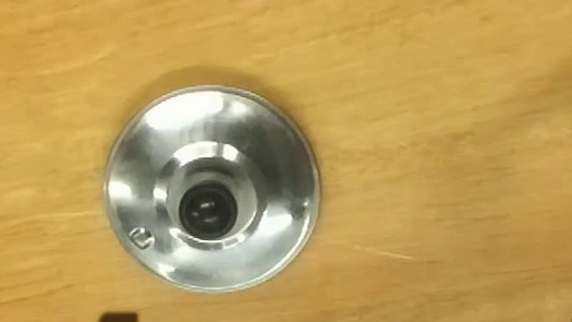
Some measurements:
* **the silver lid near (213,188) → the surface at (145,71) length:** 6.0 centimetres.
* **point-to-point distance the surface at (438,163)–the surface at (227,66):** 10.3 centimetres.
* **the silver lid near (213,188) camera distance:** 33.4 centimetres.
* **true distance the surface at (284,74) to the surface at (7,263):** 15.9 centimetres.
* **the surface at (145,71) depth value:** 34.9 centimetres.
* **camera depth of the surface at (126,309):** 38.0 centimetres.
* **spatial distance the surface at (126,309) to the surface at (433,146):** 16.3 centimetres.
